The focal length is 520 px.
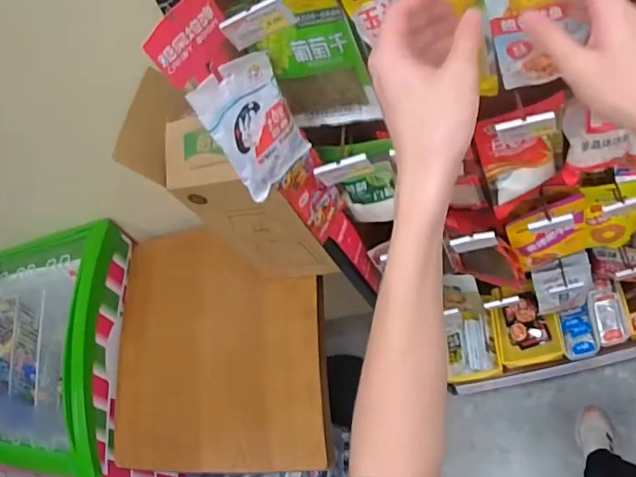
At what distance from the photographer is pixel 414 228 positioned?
33.5 centimetres

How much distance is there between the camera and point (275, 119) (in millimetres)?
663

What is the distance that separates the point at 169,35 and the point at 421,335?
41.5 cm

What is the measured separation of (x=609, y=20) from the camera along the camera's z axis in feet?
0.902

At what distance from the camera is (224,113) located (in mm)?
619

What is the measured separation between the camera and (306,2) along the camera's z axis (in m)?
0.589

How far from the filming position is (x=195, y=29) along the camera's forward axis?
0.555 m

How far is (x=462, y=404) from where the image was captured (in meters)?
1.512

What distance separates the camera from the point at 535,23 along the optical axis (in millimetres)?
310

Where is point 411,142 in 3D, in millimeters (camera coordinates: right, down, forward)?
(60, -61, 328)

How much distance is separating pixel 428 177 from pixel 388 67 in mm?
79

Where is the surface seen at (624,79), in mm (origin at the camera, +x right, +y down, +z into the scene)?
(186, -99, 271)

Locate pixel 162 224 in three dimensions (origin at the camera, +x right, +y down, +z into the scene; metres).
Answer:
(-0.426, -0.027, 1.362)

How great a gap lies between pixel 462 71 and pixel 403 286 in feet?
0.481

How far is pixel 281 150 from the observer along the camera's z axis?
0.678 m
